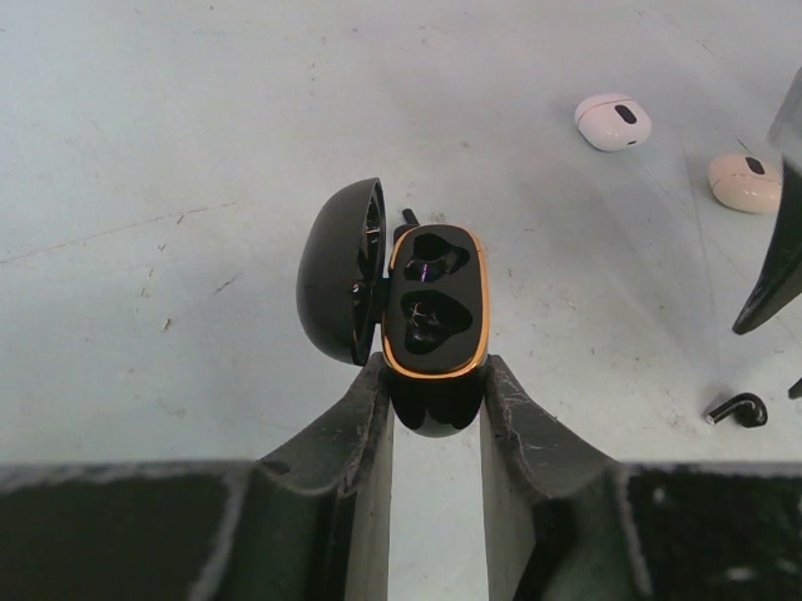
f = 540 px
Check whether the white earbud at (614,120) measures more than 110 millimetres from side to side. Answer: No.
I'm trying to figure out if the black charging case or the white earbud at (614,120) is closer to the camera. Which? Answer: That would be the black charging case.
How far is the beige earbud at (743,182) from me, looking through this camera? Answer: The depth is 368 millimetres.
